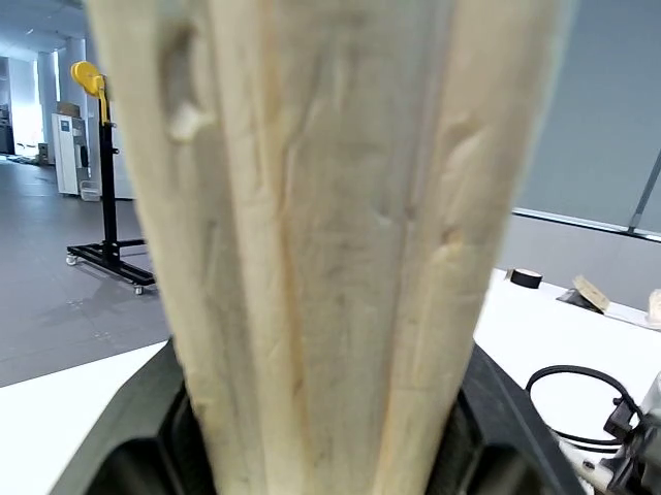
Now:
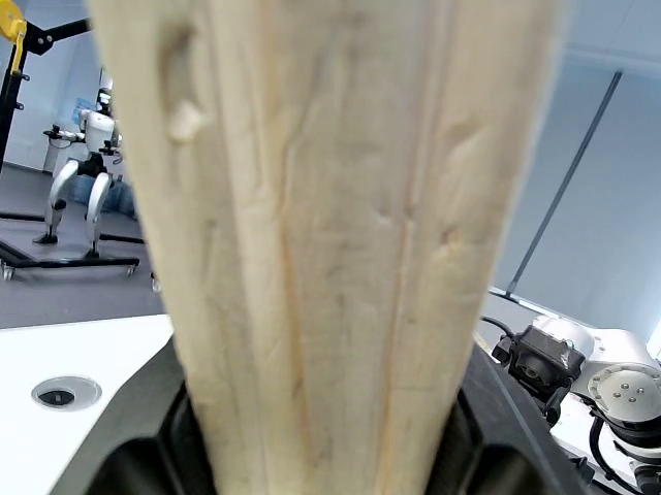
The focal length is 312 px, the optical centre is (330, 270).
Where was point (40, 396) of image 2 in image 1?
hidden
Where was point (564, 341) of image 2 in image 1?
out of view
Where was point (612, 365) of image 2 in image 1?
out of view
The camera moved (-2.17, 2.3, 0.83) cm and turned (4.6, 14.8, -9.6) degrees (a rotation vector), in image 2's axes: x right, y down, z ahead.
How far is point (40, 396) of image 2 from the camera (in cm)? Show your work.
In image 1: hidden, so can't triangulate
Depth: about 29.8 cm
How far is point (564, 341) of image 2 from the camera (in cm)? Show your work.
In image 1: out of view, so can't triangulate
Depth: about 27.9 cm
